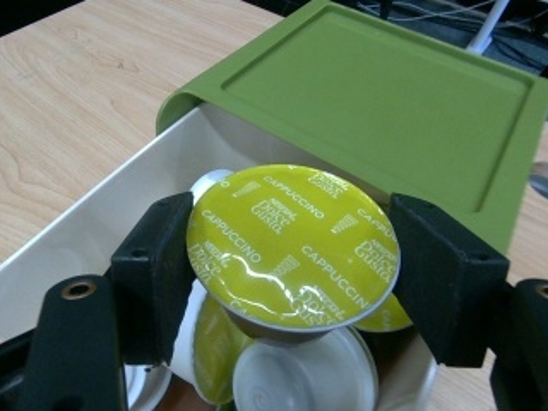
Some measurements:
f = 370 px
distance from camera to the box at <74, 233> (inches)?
5.5 inches.
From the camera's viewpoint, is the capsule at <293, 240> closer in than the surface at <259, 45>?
Yep.
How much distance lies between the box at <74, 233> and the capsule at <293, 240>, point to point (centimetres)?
10.0 centimetres.
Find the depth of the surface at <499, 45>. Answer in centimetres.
169.8 centimetres.
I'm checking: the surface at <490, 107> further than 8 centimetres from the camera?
Yep.
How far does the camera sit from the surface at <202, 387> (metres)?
0.134 metres.
